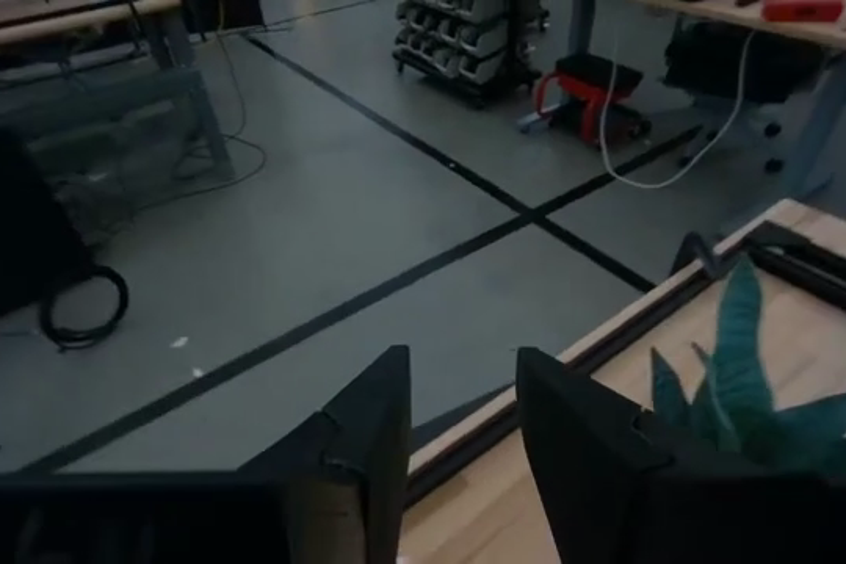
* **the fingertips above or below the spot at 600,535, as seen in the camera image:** above
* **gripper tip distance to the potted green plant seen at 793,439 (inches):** 11.8
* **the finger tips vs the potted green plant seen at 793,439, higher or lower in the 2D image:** higher
